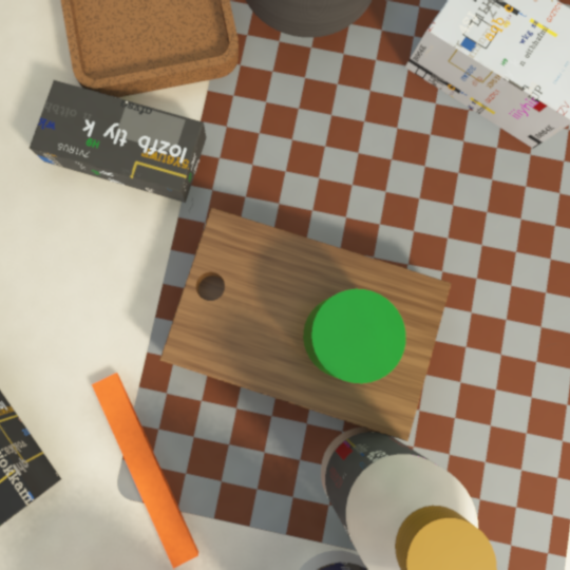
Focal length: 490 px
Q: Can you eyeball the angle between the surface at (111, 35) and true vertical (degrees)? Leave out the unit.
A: 90
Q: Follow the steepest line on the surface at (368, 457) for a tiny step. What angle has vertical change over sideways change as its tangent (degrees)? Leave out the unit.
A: 90
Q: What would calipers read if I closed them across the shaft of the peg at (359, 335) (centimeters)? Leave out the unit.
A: 4.3
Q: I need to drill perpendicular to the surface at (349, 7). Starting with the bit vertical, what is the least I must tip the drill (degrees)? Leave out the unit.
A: 86
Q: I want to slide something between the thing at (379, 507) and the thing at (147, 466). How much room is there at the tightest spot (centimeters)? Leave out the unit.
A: 7.8
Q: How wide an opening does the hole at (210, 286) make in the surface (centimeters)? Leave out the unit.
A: 1.6
